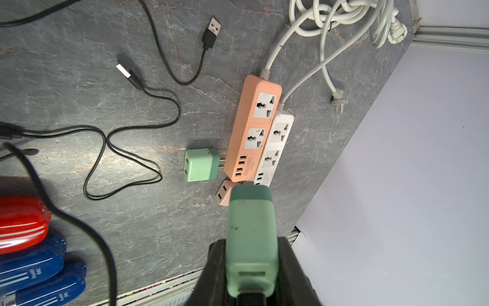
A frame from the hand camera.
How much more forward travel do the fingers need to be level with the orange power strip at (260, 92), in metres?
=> 0.180 metres.
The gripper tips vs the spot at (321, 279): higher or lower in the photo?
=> Higher.
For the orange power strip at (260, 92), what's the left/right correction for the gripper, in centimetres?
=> 1.9 centimetres to the right.
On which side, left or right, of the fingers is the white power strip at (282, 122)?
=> Right.
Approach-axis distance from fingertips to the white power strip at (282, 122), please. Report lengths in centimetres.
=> 21.4 centimetres.
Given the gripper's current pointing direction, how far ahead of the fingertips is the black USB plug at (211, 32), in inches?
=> 6.5 inches.
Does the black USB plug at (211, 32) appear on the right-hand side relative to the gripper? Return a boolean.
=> False
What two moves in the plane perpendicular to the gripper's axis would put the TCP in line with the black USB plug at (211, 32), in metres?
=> 0.039 metres to the left, then 0.112 metres up.
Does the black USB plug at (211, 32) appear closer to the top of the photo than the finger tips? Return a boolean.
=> True.
